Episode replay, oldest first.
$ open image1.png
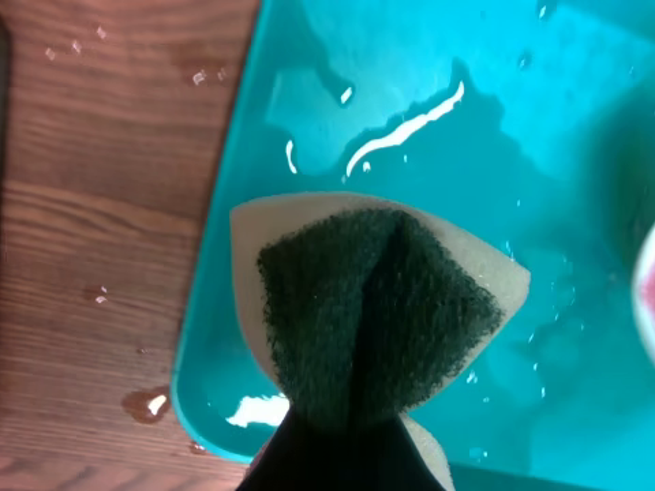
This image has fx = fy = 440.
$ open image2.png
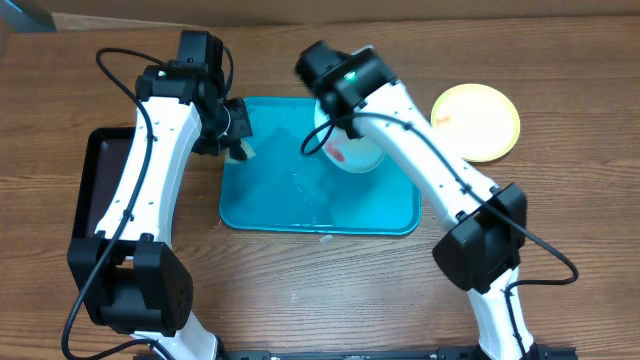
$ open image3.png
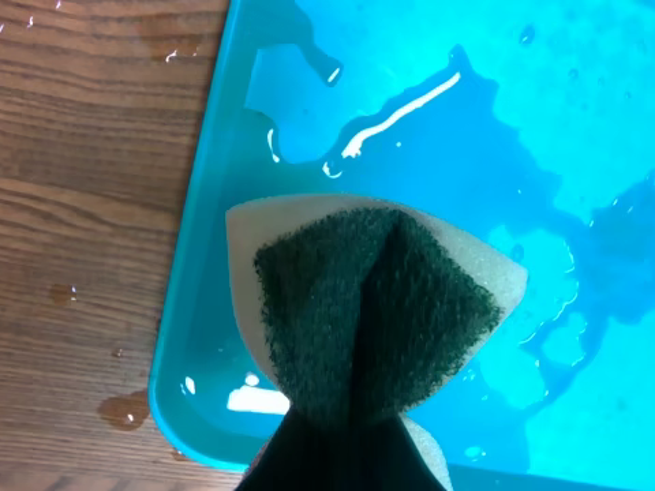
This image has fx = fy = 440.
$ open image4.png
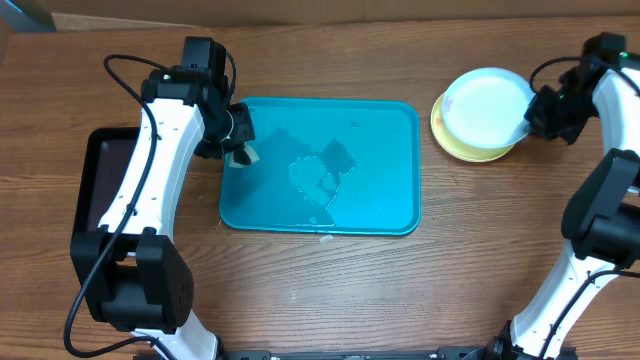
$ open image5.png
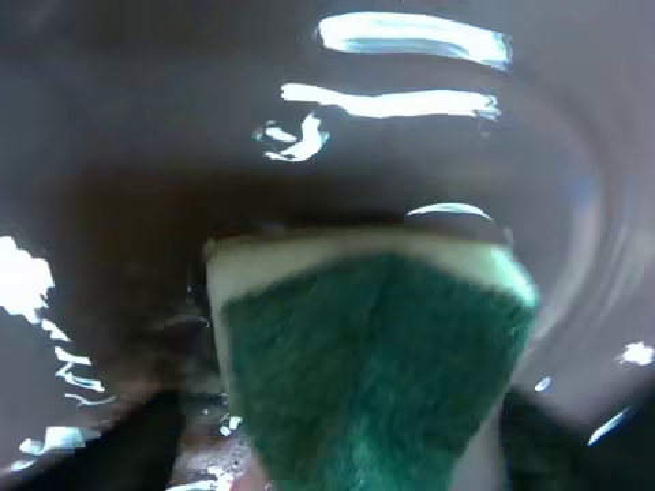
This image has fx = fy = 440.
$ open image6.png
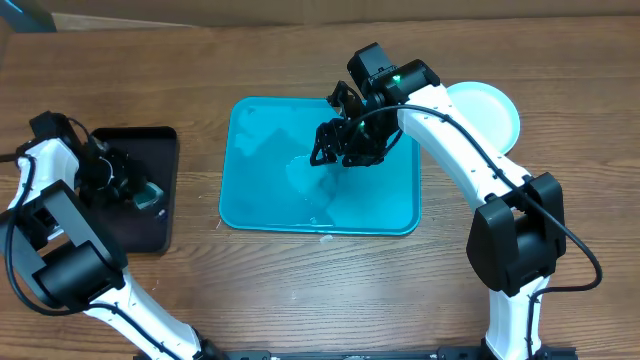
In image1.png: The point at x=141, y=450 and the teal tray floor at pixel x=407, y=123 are 10 inches apart.
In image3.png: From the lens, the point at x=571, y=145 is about 9 inches away.
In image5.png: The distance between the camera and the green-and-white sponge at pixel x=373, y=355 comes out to 3 inches.
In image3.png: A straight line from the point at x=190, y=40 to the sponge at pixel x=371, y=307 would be 7 inches long.
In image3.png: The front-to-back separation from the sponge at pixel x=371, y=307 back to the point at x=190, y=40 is 5 inches.
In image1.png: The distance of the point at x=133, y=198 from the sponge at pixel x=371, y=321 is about 8 inches.
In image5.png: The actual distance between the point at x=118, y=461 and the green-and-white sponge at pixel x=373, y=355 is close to 2 inches.
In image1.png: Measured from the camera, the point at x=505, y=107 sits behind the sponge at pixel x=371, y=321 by 6 inches.
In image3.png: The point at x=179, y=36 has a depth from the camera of 8 inches.
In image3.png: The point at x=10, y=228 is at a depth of 8 inches.
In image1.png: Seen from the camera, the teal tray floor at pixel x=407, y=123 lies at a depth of 9 inches.
